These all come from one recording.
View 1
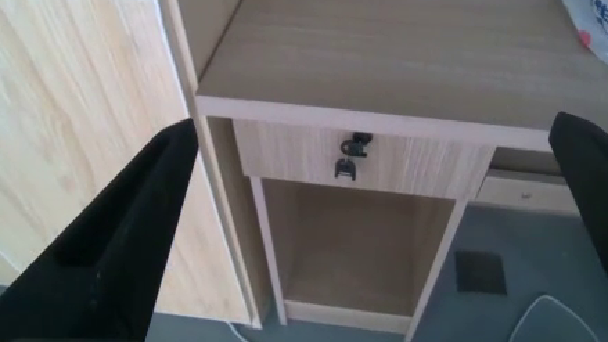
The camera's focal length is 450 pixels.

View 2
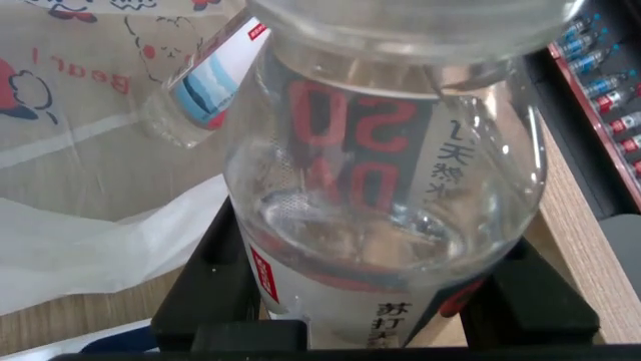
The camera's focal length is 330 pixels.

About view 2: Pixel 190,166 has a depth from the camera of 11.3 inches.
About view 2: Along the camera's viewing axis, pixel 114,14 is 10.4 inches out.
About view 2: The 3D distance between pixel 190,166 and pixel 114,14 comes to 5.4 inches.
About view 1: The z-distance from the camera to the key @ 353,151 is 17.9 inches.
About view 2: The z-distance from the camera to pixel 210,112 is 9.9 inches.
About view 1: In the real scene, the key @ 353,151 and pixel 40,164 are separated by 15.1 inches, point to point.
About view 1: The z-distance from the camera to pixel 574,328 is 35.8 inches.
